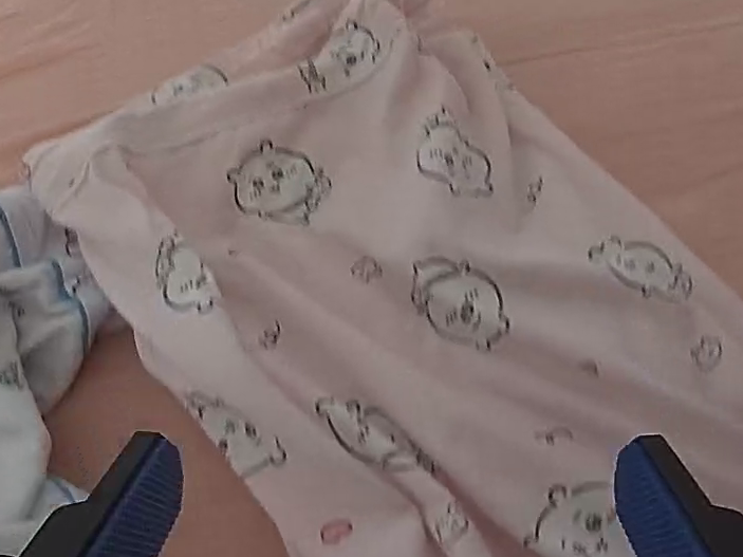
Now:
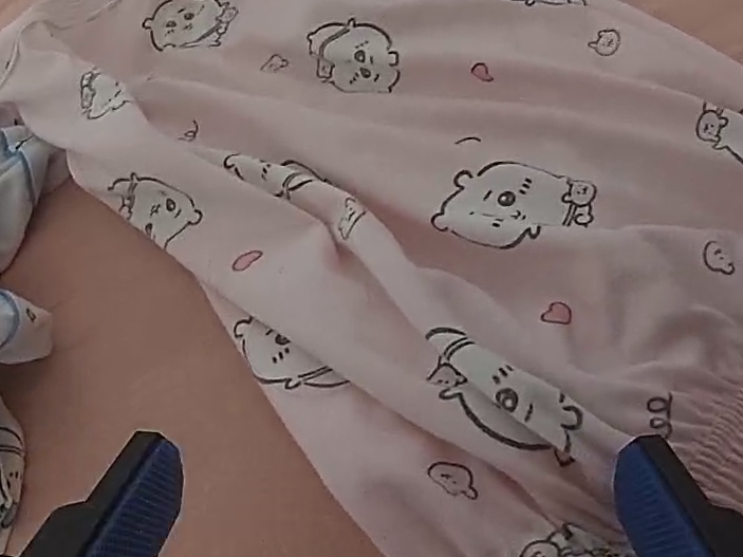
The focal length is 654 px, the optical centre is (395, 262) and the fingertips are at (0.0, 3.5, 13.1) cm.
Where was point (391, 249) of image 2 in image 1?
out of view
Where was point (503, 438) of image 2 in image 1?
out of view
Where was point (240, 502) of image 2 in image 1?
out of view
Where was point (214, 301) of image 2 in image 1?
out of view
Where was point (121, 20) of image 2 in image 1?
[204, 164]
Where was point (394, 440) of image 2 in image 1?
out of view
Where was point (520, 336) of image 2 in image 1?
out of view
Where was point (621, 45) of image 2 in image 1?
[721, 361]
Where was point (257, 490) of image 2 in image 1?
out of view
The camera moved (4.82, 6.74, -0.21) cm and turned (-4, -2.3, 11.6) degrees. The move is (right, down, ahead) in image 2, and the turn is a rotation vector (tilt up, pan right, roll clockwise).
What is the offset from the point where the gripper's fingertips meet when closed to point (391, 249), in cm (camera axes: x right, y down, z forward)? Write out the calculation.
In image 1: out of view, so can't triangulate
Depth by eye ≈ 17.2 cm
Right of the camera = (x - centre x) * depth / focal length = (391 - 395) * 17.2 / 654 = -0.1 cm
Down from the camera = (y - centre y) * depth / focal length = (249 - 262) * 17.2 / 654 = -0.3 cm
Offset = (right, down, depth) - fingertips = (-0.1, -0.3, 17.2) - (0.0, 3.5, 13.1) = (-0.1, -3.8, 4.1) cm
Would closing now pinch that exact spot? no
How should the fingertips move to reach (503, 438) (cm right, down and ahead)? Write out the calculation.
In image 1: out of view, so can't triangulate
Depth by eye ≈ 13.8 cm
Right of the camera = (x - centre x) * depth / focal length = (503 - 395) * 13.8 / 654 = 2.3 cm
Down from the camera = (y - centre y) * depth / focal length = (438 - 262) * 13.8 / 654 = 3.7 cm
Offset = (right, down, depth) - fingertips = (2.3, 3.7, 13.8) - (0.0, 3.5, 13.1) = (2.3, 0.2, 0.7) cm
Would closing now pinch that exact spot? maybe
